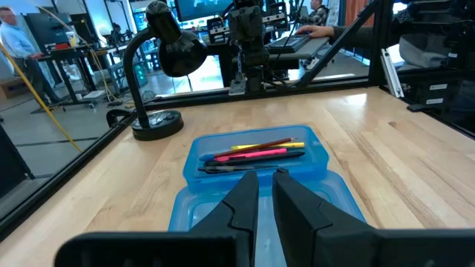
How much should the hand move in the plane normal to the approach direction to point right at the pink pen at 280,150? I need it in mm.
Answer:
right by 62 mm and down by 113 mm
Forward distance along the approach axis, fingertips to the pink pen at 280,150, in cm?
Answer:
29.2 cm
